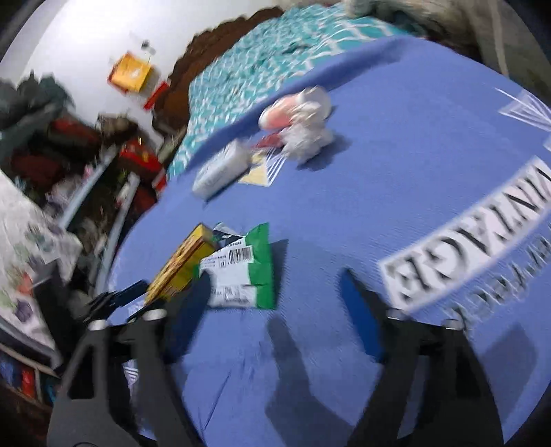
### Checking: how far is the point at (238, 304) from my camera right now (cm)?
It's about 16.4 centimeters away.

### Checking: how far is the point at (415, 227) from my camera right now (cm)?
Its depth is about 11.3 centimeters.

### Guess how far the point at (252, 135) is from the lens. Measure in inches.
Somewhere near 15.6 inches.

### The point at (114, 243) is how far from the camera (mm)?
1063 millimeters, roughly.

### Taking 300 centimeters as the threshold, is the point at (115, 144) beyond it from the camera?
no

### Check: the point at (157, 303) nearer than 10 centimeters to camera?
no

